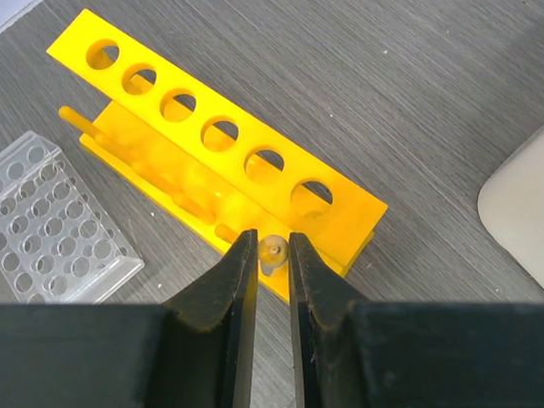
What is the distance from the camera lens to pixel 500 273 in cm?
27.0

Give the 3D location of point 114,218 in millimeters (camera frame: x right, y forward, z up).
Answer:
(-125, 313, -12)

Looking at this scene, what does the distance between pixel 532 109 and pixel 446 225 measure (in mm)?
116

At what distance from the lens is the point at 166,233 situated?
12.01 inches

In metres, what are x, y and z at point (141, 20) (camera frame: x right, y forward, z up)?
(-0.120, 0.354, 0.168)

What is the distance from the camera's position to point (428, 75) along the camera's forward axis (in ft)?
1.01

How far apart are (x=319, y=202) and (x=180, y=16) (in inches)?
8.53

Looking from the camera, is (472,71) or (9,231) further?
(472,71)

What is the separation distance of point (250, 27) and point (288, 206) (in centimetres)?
20.8

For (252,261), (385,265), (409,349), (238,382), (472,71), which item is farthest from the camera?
(472,71)

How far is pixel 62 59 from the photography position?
24.4 centimetres

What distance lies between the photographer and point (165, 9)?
354mm

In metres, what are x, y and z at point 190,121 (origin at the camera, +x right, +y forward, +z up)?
(-0.047, 0.223, 0.047)

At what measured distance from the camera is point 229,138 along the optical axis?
0.995ft

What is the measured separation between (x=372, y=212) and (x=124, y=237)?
19.7 cm

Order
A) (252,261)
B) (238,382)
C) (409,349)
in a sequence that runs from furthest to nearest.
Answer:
(252,261)
(238,382)
(409,349)

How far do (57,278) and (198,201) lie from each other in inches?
4.33

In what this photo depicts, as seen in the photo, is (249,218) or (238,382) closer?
(238,382)

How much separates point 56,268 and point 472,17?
378 mm

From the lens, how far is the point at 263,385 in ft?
0.89

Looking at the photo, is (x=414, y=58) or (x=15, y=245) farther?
(x=414, y=58)

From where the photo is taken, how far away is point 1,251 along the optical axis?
283mm

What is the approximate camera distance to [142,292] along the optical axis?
297 millimetres
